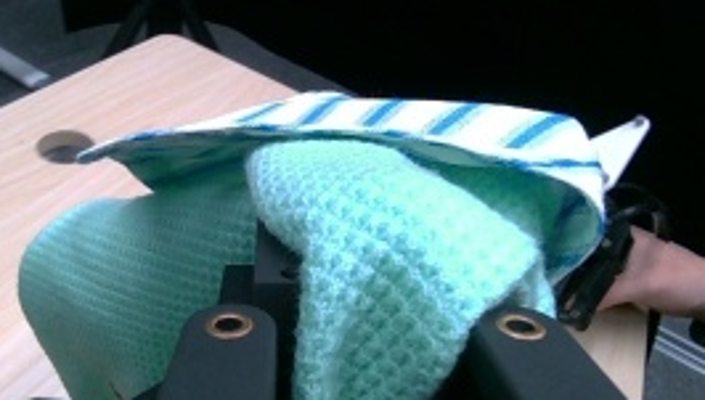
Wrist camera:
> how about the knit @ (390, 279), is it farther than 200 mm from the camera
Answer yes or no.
No.
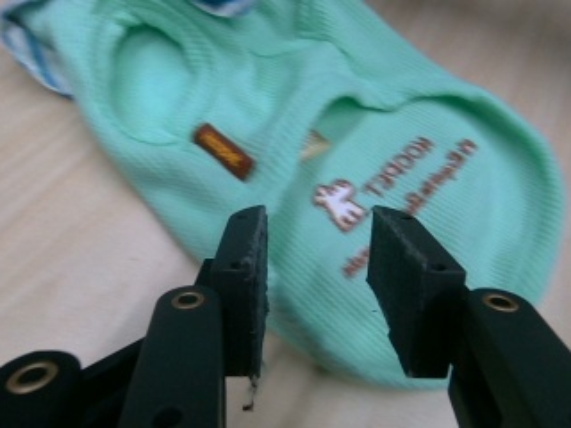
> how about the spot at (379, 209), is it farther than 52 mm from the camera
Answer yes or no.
Yes.
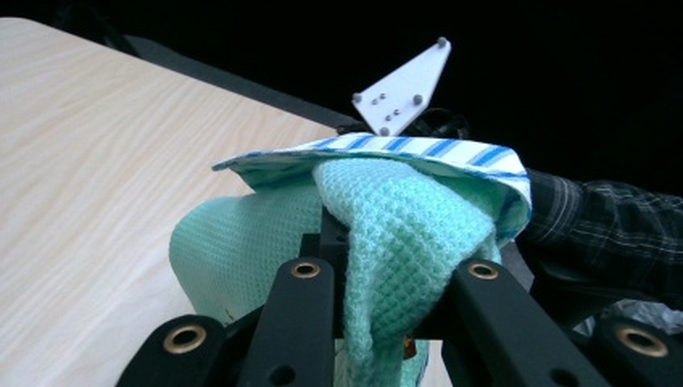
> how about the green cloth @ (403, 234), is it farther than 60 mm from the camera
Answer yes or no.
Yes.
